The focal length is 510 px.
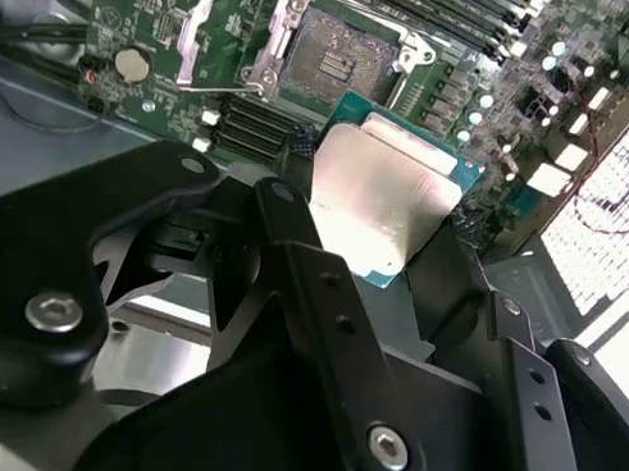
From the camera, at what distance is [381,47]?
11.70 inches

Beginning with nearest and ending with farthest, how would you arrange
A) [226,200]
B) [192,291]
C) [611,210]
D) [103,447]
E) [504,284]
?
[103,447]
[226,200]
[192,291]
[611,210]
[504,284]

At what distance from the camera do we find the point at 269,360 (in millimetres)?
75

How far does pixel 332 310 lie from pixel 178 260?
39 millimetres

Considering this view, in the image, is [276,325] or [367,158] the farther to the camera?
[367,158]

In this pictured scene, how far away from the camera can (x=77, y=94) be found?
334 millimetres

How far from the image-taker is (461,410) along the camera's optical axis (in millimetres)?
84

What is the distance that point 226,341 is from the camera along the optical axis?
0.101 m

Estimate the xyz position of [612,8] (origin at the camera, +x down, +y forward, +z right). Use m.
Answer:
(-0.129, 0.279, 0.170)

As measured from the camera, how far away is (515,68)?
0.989 feet

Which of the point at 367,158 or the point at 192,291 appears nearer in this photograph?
the point at 367,158

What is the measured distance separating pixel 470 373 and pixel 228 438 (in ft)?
0.191

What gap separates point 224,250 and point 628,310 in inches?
8.37

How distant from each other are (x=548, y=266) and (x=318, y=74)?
0.184 metres

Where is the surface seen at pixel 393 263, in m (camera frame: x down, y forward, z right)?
(0.009, 0.157, 0.025)

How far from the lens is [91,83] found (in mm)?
323

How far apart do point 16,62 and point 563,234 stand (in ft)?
1.198

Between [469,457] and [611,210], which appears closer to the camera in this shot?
[469,457]

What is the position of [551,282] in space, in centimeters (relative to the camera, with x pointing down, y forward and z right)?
(2.8, 29.9, 14.2)

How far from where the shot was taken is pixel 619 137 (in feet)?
0.939

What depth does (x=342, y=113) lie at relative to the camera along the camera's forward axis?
0.136 m

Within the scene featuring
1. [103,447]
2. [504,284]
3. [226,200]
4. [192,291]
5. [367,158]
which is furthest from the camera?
[504,284]

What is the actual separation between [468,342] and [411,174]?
0.049 meters
